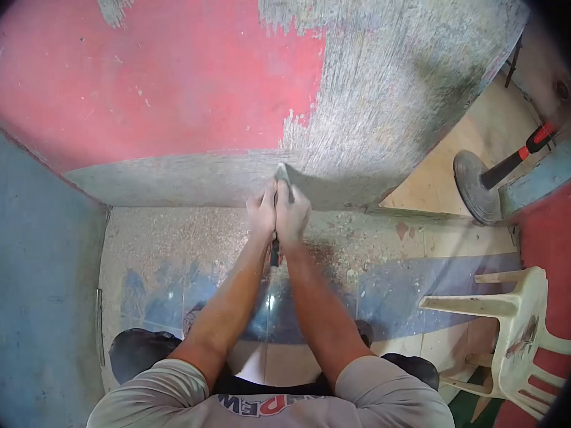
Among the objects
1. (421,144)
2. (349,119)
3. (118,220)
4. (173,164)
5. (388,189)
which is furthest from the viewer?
(118,220)

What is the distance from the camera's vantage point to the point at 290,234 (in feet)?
1.49

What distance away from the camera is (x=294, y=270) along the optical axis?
42.7 cm

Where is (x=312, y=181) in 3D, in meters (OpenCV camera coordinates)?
(0.068, -0.084, 0.556)

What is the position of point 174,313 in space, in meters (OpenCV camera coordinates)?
(-0.383, 0.347, 0.638)

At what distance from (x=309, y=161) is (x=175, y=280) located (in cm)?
60.0

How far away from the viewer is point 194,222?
74.7 cm

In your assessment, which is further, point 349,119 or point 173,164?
point 173,164

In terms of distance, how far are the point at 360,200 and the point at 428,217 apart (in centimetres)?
34.7

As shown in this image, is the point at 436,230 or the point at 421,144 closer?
the point at 421,144

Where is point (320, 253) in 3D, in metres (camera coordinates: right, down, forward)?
(0.119, 0.130, 0.720)

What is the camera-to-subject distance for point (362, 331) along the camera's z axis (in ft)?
2.04

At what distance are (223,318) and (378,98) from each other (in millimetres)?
447

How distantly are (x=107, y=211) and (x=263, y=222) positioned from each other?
79.1 cm

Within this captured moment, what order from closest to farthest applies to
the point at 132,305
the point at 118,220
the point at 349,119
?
the point at 349,119
the point at 132,305
the point at 118,220

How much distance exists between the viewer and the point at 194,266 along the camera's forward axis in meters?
0.70

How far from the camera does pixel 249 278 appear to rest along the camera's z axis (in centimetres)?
39.2

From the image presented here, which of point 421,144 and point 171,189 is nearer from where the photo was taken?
point 421,144

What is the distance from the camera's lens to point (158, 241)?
2.357 feet

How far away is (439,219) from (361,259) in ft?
1.32

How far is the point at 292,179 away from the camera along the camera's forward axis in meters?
0.54

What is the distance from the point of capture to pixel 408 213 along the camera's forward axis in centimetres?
71.9

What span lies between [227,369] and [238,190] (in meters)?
0.59
